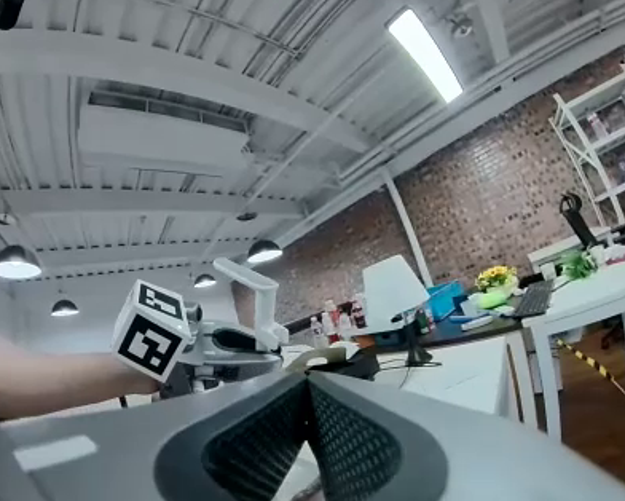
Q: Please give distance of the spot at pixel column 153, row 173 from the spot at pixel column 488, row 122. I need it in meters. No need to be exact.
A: 4.08
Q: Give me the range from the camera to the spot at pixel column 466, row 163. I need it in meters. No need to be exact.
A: 2.60
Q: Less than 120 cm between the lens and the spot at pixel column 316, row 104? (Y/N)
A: N
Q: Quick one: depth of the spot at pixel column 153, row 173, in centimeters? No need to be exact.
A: 251
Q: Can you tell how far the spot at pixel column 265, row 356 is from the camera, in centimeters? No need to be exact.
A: 28
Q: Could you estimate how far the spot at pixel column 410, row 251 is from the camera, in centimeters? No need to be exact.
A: 320
